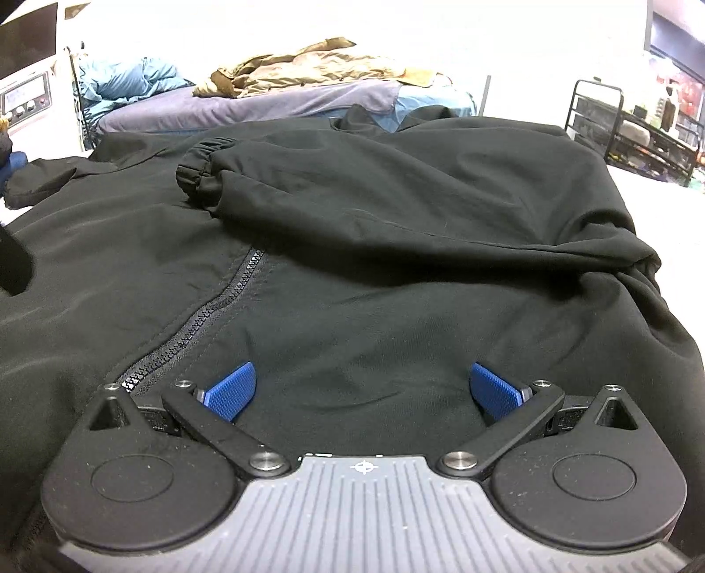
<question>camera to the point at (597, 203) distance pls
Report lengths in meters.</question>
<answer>around 0.189 m</answer>
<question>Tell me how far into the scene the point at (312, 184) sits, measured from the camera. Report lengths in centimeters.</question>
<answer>around 22.2 cm</answer>
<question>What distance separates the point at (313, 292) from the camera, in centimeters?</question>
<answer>around 18.3 cm</answer>
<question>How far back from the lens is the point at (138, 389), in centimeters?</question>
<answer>around 11.8 cm</answer>
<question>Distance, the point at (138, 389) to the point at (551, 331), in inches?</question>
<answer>around 8.1 in</answer>
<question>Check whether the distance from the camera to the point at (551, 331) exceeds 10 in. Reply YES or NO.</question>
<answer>NO</answer>
